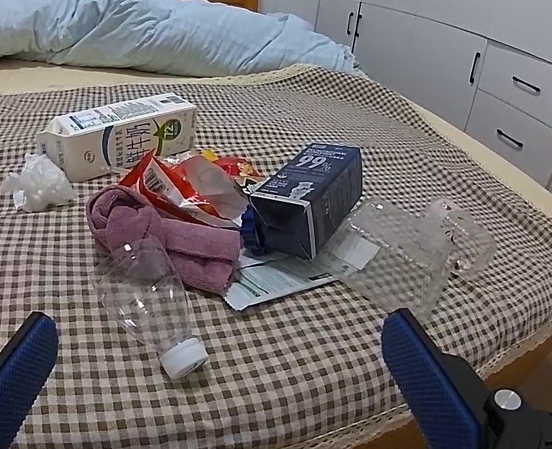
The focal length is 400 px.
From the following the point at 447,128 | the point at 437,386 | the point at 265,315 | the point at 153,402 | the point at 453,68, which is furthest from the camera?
the point at 453,68

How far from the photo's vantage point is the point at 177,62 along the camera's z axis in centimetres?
95.1

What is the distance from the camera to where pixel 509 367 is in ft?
1.393

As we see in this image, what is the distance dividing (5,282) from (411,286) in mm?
398

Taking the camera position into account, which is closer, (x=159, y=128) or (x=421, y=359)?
(x=421, y=359)

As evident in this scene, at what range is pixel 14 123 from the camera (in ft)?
1.954

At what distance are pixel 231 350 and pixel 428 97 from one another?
1597 millimetres

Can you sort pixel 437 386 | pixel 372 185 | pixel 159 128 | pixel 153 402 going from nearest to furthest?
pixel 437 386 → pixel 153 402 → pixel 159 128 → pixel 372 185

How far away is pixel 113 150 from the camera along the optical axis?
0.491 metres

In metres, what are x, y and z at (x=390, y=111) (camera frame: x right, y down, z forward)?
(0.289, -0.271, 0.940)

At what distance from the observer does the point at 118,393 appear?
0.243m

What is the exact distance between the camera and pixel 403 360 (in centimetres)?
10.3

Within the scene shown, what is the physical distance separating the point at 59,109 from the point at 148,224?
0.524 meters

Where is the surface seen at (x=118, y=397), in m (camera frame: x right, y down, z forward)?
(-0.103, 0.120, 0.241)

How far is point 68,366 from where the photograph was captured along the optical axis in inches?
9.78

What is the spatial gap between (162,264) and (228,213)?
0.093m

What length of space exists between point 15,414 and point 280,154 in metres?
0.573

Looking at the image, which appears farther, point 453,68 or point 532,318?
point 453,68

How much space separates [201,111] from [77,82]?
0.362 m

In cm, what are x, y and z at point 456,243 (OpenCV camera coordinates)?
(20.6, 2.4, 42.5)

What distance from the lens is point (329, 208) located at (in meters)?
0.380

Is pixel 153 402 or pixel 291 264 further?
pixel 291 264

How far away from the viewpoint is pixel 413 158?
0.706 meters
